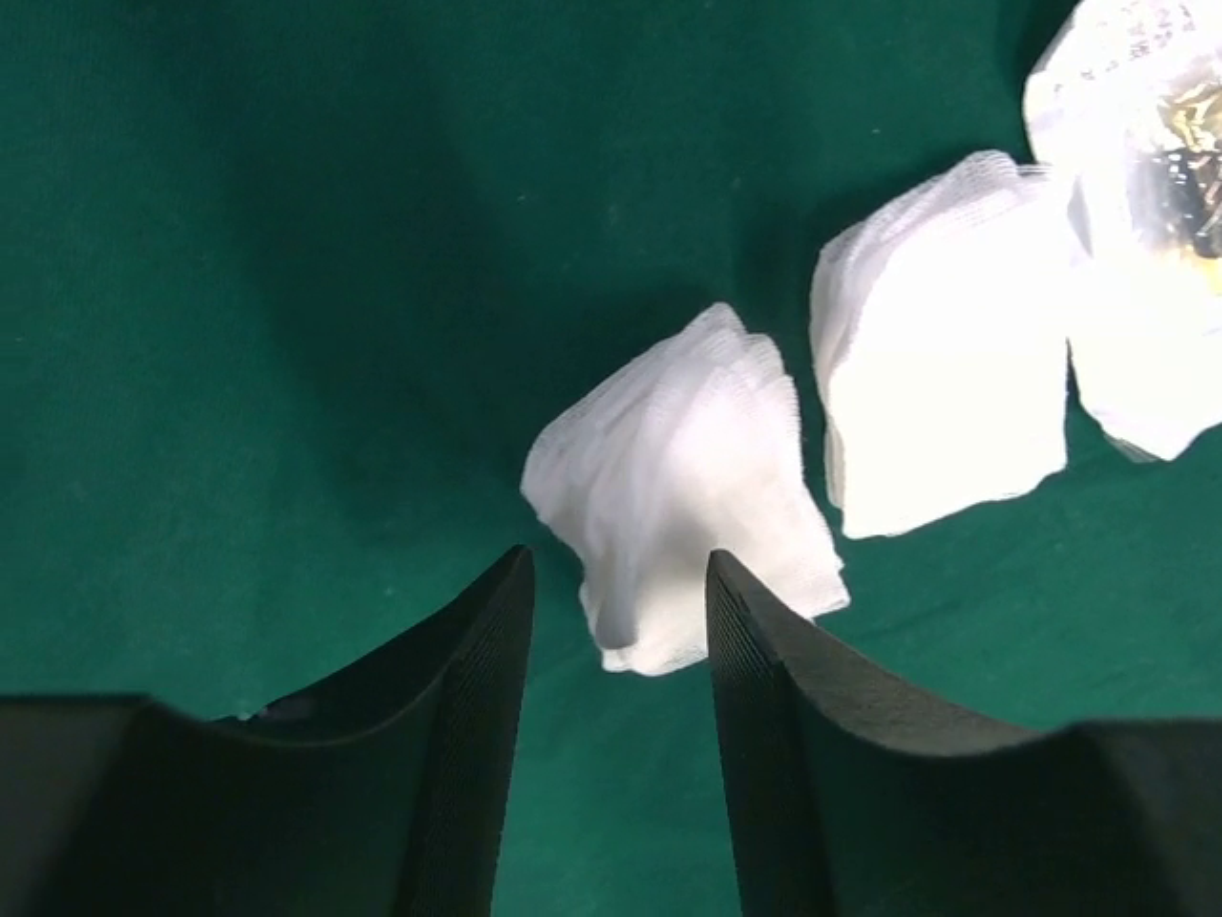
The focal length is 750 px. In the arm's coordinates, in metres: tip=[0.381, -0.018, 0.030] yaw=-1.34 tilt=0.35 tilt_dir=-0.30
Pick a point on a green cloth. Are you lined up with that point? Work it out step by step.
Green cloth: pixel (230, 287)
Going straight down, the gripper lands at: (618, 566)
Gap right in the image ≈ -0.062 m
Gap up in the image ≈ 0.057 m
Image right, in the arm's axes = (cos(yaw), sin(yaw)) = (cos(-1.34), sin(-1.34)) = (0.229, -0.973)
Image up, in the arm's axes = (-sin(yaw), cos(yaw)) = (0.973, 0.229)
Move = gap right × image right + gap up × image up = -0.062 × (0.229, -0.973) + 0.057 × (0.973, 0.229) = (0.041, 0.073) m
New position = tip + move = (0.381, -0.018) + (0.041, 0.073) = (0.422, 0.055) m
Length of the move = √(0.041² + 0.073²) = 0.084 m
Lined up (within 0.02 m)? 0.084 ≥ 0.02, so no
